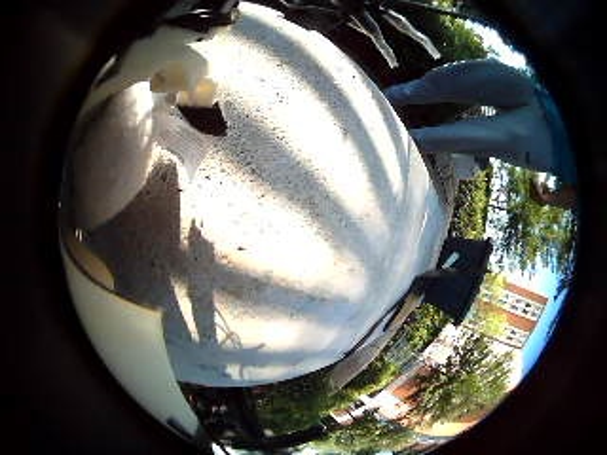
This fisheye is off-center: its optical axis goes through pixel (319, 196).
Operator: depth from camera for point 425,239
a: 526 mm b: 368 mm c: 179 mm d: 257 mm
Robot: b
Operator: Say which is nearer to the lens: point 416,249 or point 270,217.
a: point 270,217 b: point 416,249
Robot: a
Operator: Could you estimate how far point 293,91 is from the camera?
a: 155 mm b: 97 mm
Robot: b
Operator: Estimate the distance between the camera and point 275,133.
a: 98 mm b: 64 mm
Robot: a
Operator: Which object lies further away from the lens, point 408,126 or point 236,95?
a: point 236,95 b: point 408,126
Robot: b
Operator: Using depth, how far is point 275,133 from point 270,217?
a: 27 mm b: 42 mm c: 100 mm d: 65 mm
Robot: d
